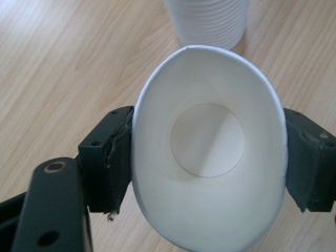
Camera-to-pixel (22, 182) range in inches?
10.1 in
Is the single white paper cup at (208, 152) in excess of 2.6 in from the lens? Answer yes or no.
yes
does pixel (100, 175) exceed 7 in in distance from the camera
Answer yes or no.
no
